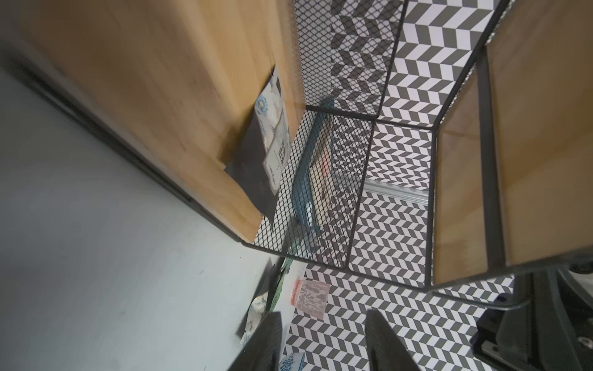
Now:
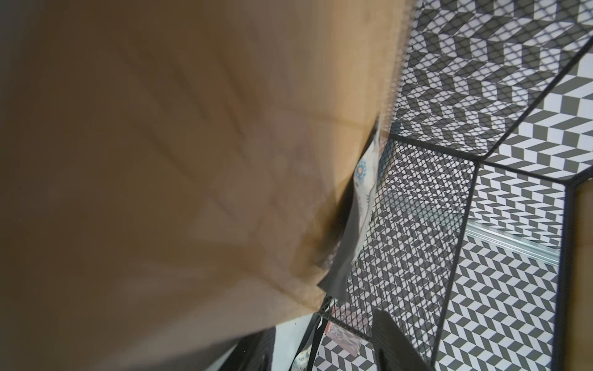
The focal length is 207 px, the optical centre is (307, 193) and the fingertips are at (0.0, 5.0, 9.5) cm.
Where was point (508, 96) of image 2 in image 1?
[369, 62]
